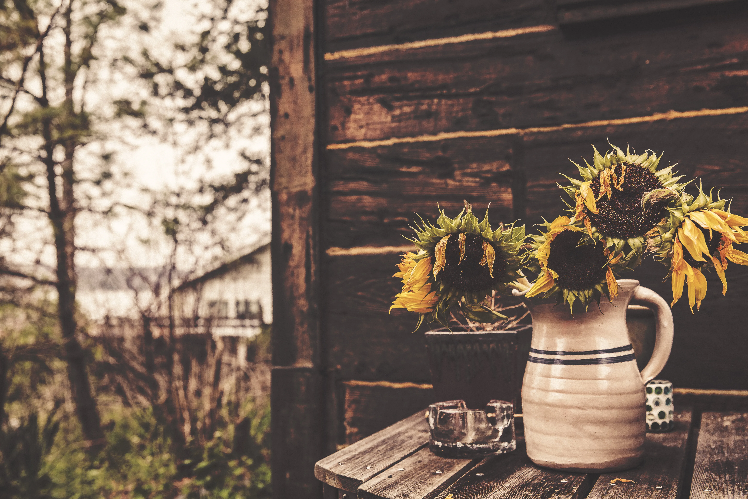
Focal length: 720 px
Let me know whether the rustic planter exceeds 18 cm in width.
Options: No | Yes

No

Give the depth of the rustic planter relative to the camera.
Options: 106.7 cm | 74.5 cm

106.7 cm

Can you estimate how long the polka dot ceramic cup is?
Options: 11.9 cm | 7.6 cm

7.6 cm

